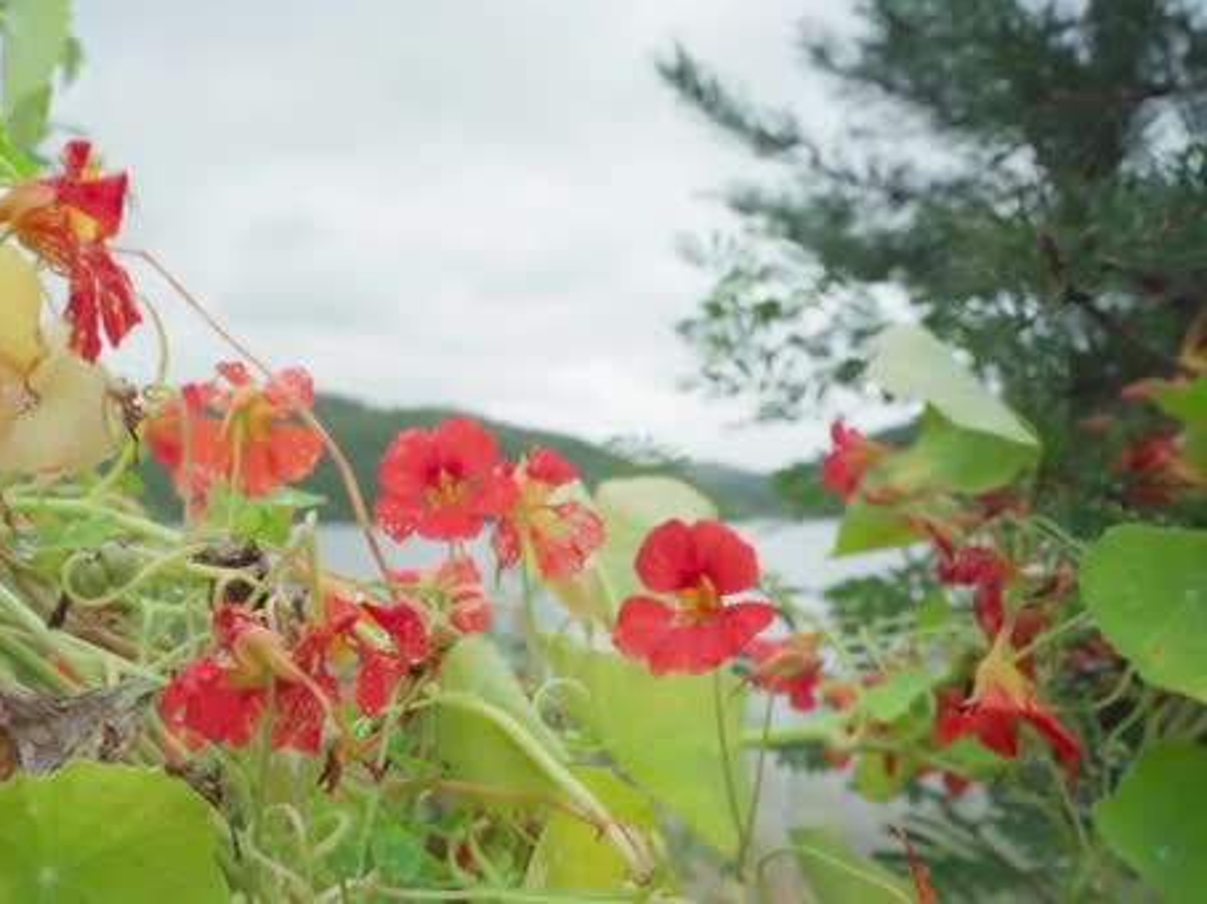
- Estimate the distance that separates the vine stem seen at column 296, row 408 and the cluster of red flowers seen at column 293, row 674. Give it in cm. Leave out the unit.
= 17.2
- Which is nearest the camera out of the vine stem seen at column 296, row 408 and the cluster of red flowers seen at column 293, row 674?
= cluster of red flowers
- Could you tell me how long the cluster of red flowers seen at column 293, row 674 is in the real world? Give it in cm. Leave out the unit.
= 9.6
